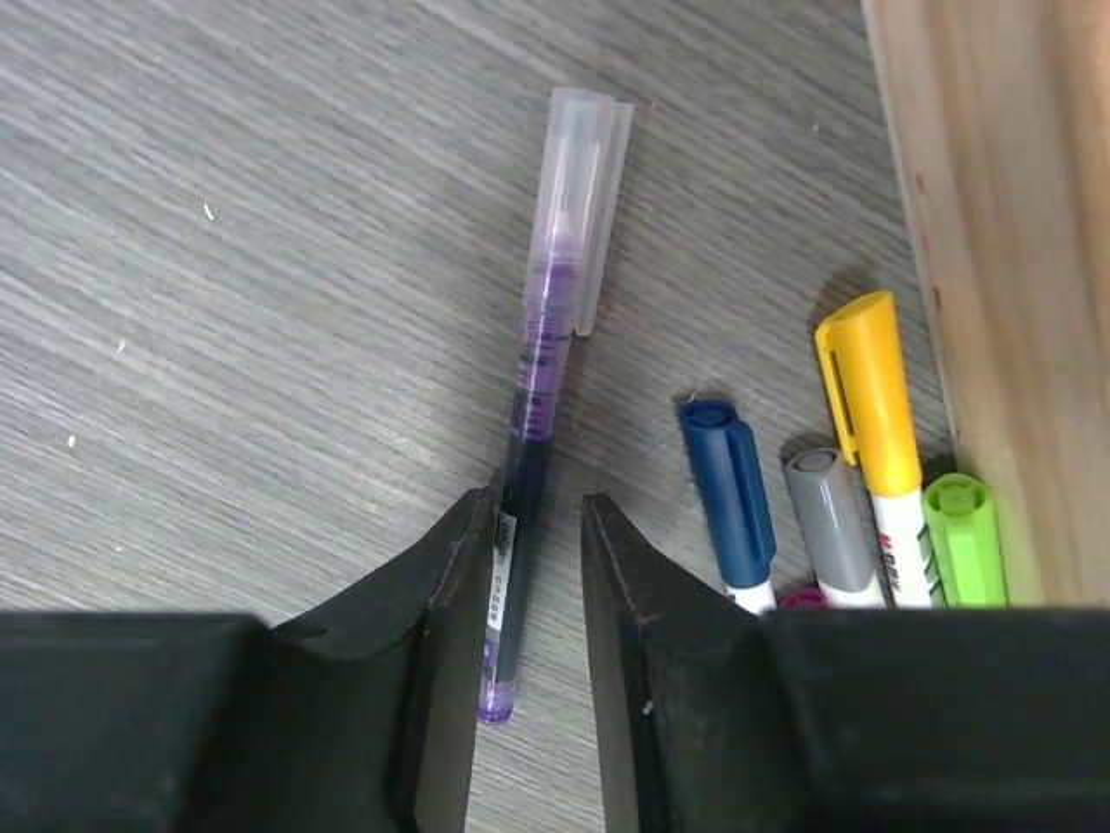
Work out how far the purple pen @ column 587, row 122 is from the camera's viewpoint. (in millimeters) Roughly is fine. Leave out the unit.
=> 120
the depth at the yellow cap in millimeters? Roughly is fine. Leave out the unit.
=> 129
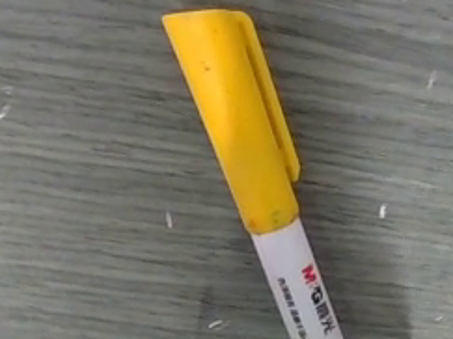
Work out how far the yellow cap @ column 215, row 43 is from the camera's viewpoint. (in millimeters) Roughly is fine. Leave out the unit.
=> 123
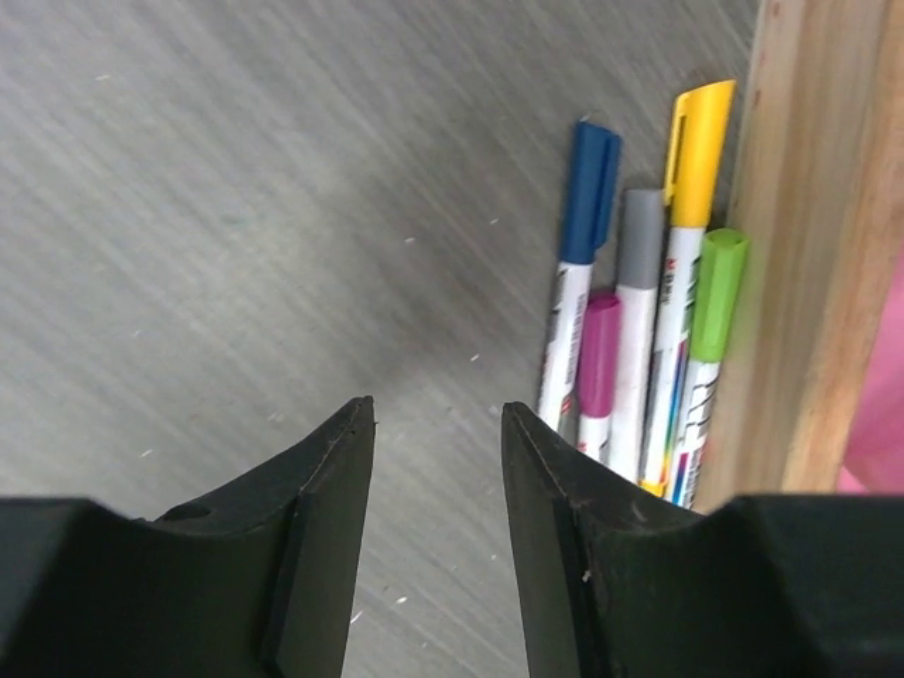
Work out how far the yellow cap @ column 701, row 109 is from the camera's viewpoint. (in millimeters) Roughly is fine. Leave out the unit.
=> 159
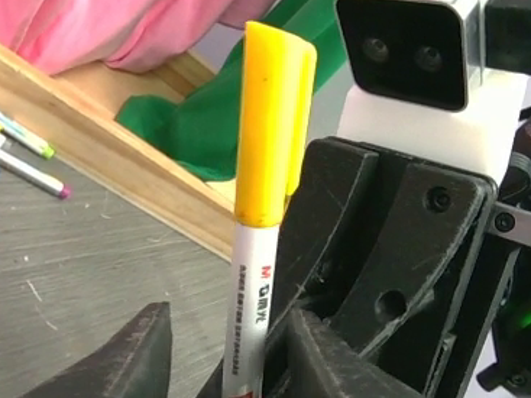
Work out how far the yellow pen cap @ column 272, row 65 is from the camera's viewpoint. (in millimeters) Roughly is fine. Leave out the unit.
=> 111
